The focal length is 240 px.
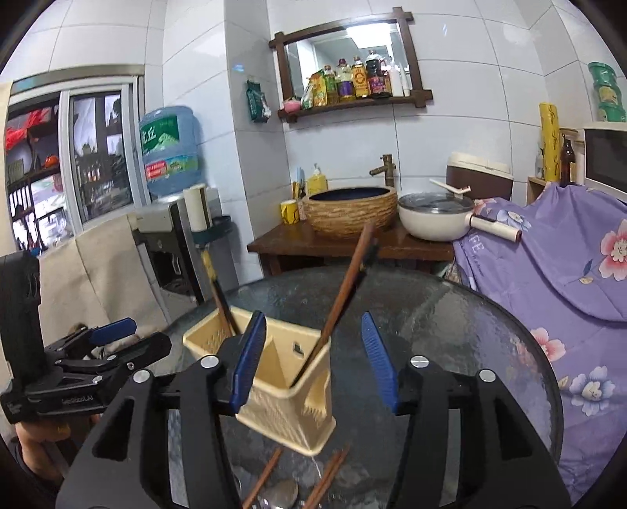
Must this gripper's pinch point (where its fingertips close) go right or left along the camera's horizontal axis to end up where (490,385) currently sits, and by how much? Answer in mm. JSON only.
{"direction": "right", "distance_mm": 60}

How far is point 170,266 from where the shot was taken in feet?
3.38

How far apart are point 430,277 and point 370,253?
0.47m

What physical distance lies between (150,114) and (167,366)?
3.118 ft

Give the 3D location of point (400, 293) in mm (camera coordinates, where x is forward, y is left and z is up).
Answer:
(520, -200, -93)

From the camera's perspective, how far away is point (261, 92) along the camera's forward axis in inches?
37.05

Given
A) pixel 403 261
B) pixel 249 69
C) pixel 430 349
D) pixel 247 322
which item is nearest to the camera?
pixel 247 322

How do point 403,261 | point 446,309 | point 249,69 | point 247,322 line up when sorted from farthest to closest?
point 249,69, point 403,261, point 446,309, point 247,322

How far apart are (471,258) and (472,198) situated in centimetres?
27.5

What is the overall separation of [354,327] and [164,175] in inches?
35.82

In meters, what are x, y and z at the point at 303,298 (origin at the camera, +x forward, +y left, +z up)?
(0.562, 0.021, -0.106)

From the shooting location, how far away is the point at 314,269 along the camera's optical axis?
69.5 centimetres

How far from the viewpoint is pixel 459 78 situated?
0.75 m

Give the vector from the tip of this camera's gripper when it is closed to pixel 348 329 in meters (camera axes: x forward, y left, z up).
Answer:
(0.308, -0.066, -0.107)

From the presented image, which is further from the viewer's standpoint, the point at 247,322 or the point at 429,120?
the point at 429,120

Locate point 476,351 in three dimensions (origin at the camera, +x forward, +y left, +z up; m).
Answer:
(0.312, -0.274, -0.165)

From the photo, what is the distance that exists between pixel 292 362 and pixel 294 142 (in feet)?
3.98

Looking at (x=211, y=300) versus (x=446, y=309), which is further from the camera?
(x=211, y=300)

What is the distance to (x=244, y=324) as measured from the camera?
25.7 centimetres

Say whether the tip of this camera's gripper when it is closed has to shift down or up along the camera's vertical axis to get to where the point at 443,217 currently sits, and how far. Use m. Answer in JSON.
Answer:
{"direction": "up", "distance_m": 0.145}

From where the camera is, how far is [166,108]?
72.7 centimetres

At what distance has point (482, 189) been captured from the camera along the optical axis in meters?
0.73

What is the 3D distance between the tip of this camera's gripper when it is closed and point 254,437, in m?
0.25

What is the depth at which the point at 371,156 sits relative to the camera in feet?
3.58

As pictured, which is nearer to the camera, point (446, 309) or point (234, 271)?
point (446, 309)

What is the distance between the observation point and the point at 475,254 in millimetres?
638

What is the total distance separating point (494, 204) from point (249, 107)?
1.08 m
